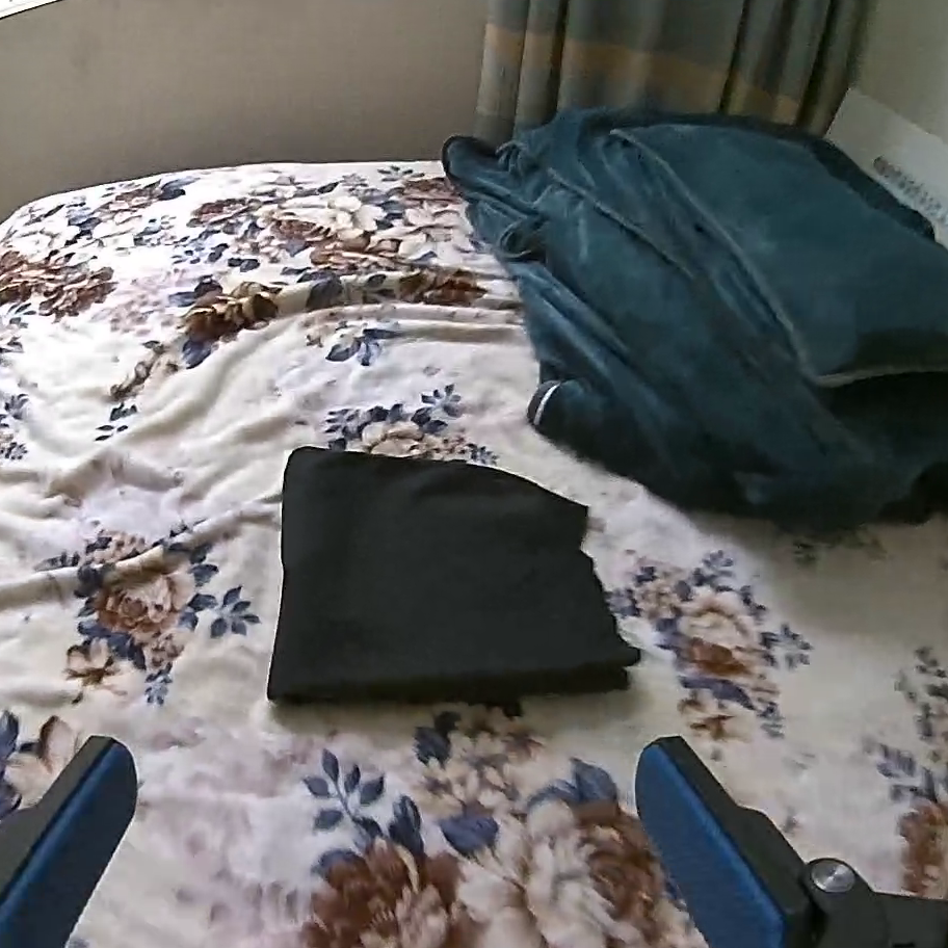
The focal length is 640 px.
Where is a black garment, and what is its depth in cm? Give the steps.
Position in the image: (441, 580)
Opposite edges: (283, 574), (605, 597)
Span in pixels = √((605 - 283)² + (597 - 574)²) = 323 px
Physical span ≈ 29.0 cm
Depth = focal length × physical span / span in pixels = 640 × 29.0 / 323 = 57.5 cm
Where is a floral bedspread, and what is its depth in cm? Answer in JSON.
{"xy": [129, 435], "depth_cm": 65.7}
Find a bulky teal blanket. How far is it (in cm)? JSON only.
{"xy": [753, 320], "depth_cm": 56.7}
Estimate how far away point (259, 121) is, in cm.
115.1
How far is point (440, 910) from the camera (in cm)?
40.3
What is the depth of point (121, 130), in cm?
112.2
